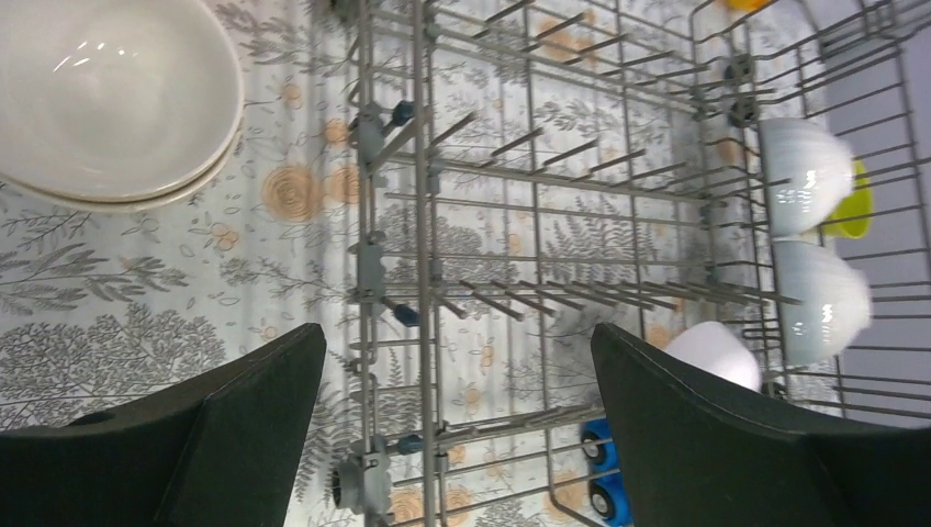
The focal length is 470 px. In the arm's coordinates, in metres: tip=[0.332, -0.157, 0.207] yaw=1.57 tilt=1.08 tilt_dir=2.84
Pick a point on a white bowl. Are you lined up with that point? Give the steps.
White bowl: at (806, 156)
Spot straight below the gripper: (323, 328)
Gap right in the image ≈ 0.380 m
Gap up in the image ≈ 0.151 m
Image right, in the arm's axes = (cos(yaw), sin(yaw)) = (cos(1.57), sin(1.57)) = (0.001, 1.000)
Image up, in the arm's axes = (-sin(yaw), cos(yaw)) = (-1.000, 0.001)
Move = gap right * image right + gap up * image up = 0.380 * (0.001, 1.000) + 0.151 * (-1.000, 0.001) = (-0.151, 0.380) m
Target = tip + move = (0.332, -0.157) + (-0.151, 0.380) = (0.181, 0.223) m
Distance to move = sqrt((-0.151)^2 + 0.380^2) = 0.409 m
Lined up (within 0.02 m)? 0.409 >= 0.02, so no
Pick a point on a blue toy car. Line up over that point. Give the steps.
Blue toy car: at (606, 488)
Spot straight below the gripper: (323, 328)
Gap right in the image ≈ 0.240 m
Gap up in the image ≈ -0.135 m
Image right, in the arm's axes = (cos(yaw), sin(yaw)) = (cos(1.57), sin(1.57)) = (0.001, 1.000)
Image up, in the arm's axes = (-sin(yaw), cos(yaw)) = (-1.000, 0.001)
Move = gap right * image right + gap up * image up = 0.240 * (0.001, 1.000) + (-0.135) * (-1.000, 0.001) = (0.135, 0.240) m
Target = tip + move = (0.332, -0.157) + (0.135, 0.240) = (0.467, 0.083) m
Distance to move = sqrt(0.135^2 + 0.240^2) = 0.275 m
Lined up already (within 0.02 m)? 0.275 >= 0.02, so no
